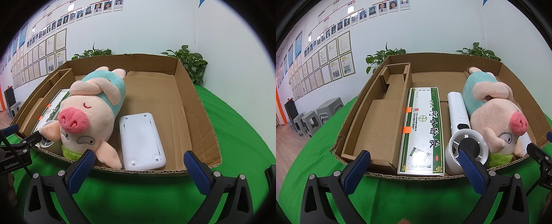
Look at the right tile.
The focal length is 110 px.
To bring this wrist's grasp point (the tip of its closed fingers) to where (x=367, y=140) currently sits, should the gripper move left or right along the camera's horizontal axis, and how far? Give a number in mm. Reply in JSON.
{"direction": "left", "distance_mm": 66}

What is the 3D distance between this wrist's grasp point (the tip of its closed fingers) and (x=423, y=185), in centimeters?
6.2

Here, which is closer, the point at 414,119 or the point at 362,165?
the point at 362,165

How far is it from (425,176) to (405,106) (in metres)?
0.109

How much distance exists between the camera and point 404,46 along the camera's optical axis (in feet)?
3.058

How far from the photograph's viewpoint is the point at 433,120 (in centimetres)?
15.6

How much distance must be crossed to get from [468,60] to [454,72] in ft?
0.252

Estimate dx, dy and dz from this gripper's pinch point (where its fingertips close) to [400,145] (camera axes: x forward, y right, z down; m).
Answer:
(0.005, -0.017, -0.001)

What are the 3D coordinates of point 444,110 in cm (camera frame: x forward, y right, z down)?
(21.5, 6.2, -1.8)

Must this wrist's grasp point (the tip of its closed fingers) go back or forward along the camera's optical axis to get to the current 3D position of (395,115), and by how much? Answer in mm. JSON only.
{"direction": "forward", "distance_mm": 31}

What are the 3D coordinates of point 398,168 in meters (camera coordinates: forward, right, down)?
(0.115, -0.018, 0.058)

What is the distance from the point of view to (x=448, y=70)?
33.4 centimetres

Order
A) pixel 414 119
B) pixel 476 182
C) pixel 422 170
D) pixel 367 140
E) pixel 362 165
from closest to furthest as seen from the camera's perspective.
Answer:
pixel 476 182 → pixel 362 165 → pixel 422 170 → pixel 367 140 → pixel 414 119

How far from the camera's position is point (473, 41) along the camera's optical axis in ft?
2.636

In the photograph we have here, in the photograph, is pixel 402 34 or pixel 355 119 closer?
pixel 355 119

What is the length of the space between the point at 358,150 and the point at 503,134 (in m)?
0.194

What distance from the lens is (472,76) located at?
0.516 ft

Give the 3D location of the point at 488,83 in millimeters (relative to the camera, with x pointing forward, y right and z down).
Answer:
(121, 109, -53)

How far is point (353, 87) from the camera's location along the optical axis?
3.980 feet

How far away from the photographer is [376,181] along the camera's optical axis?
139 mm

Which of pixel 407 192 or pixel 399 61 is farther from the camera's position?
pixel 399 61

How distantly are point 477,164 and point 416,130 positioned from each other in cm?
9.4

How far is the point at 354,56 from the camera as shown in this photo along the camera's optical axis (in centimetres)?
97.9

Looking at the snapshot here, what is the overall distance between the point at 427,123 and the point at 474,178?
102mm

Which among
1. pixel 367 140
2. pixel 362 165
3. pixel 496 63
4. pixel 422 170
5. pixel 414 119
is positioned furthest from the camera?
pixel 496 63

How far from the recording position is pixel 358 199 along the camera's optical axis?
0.363 ft
